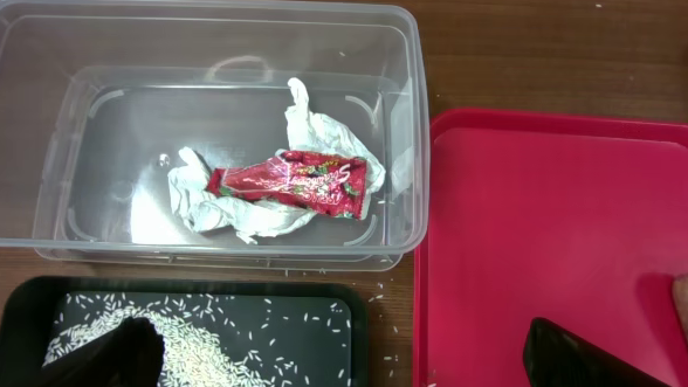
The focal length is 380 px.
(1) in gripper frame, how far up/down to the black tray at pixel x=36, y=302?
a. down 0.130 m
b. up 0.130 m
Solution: a
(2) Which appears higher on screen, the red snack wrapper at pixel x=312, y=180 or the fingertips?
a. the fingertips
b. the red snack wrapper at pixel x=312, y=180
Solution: b
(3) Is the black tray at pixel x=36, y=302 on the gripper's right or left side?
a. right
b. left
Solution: b
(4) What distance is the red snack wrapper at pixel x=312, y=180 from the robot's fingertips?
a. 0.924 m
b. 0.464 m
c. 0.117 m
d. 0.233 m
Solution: d
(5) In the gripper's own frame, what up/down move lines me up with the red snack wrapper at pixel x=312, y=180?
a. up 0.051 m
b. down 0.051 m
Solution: b
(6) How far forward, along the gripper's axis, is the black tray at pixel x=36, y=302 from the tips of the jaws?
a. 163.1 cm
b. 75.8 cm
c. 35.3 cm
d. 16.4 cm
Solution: d
